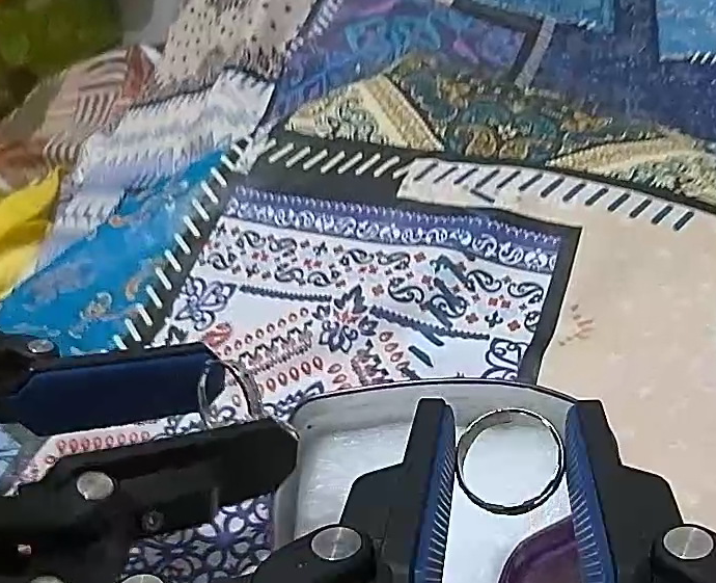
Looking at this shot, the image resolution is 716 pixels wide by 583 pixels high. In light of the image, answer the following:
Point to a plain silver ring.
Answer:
(511,460)

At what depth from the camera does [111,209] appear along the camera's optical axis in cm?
55.3

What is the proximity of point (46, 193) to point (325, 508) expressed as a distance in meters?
0.626

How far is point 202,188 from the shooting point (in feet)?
1.063

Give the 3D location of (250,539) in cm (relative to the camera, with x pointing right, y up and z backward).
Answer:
(-3.9, -8.2, -20.2)

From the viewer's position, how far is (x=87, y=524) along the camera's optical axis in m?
0.098

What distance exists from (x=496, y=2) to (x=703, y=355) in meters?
0.556

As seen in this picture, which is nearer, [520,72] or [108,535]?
[108,535]

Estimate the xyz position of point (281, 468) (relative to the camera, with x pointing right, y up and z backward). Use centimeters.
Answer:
(-1.8, -3.9, -13.9)

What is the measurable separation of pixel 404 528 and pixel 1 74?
172.7 centimetres

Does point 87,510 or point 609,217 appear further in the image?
point 609,217

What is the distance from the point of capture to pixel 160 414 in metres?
0.157

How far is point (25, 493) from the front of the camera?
0.101 metres

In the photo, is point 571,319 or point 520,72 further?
point 520,72

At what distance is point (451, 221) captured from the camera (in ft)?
0.907

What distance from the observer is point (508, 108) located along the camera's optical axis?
0.320 m

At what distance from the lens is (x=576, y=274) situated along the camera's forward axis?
0.818ft

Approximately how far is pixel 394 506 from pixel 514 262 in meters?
0.185
